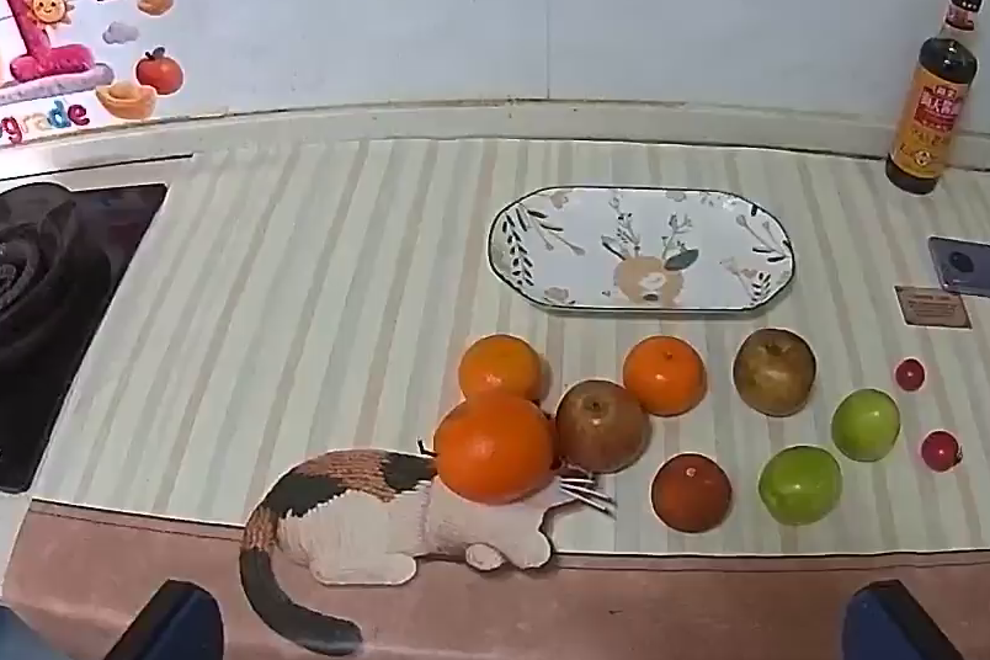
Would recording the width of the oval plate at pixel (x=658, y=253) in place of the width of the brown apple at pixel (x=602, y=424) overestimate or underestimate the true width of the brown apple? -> overestimate
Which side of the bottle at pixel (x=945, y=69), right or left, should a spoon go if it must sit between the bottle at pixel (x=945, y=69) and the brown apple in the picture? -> left
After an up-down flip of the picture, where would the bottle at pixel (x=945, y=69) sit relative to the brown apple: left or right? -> right
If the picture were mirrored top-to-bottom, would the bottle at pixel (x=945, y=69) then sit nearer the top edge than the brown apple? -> no
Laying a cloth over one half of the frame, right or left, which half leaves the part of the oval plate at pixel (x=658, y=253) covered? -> right
